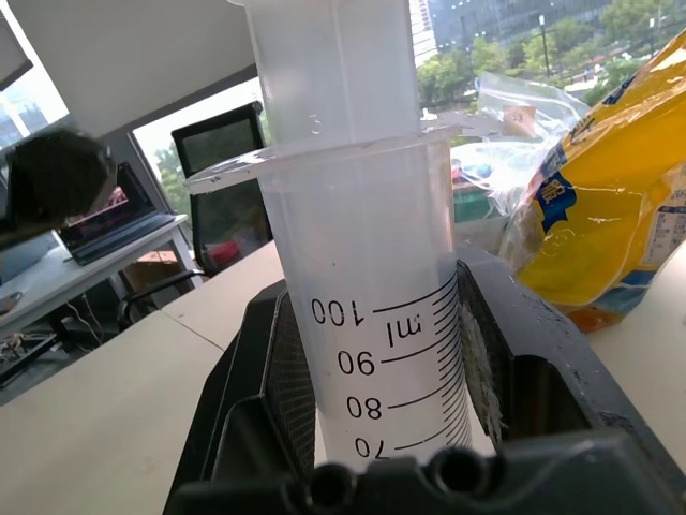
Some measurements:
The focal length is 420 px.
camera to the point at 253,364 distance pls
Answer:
2.7 in.
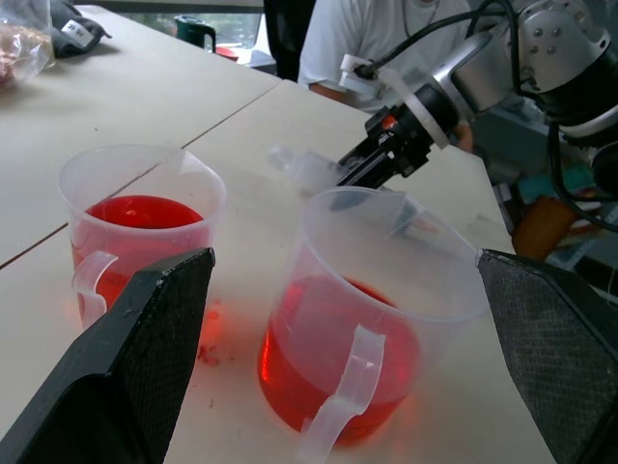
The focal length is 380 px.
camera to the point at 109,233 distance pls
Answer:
6.1 in.
